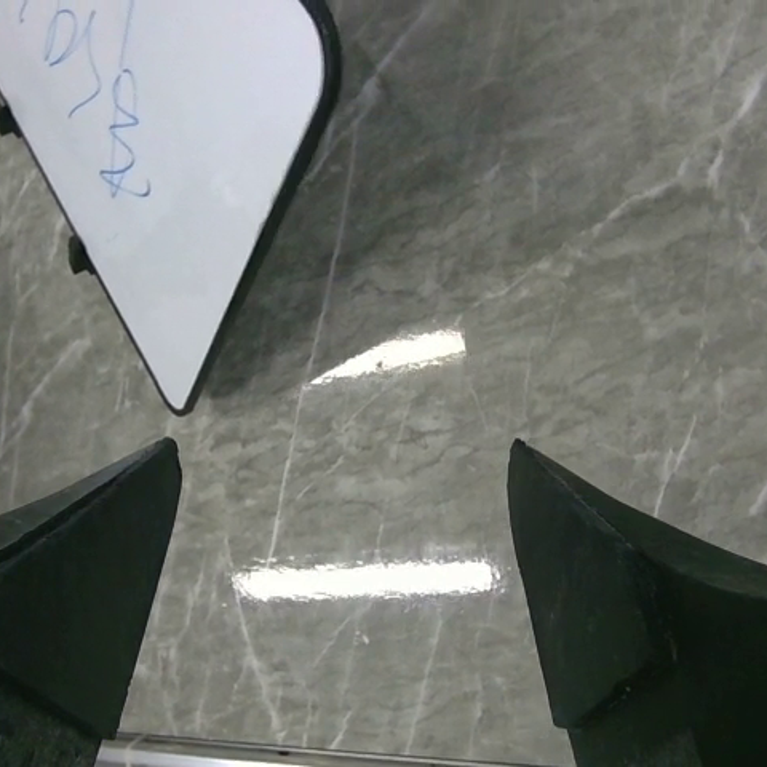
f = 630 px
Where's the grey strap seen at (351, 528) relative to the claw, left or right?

Grey strap not found

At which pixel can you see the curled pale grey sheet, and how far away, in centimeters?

Not in the image

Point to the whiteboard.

(190, 144)

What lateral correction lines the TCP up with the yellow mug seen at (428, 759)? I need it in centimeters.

Not in view

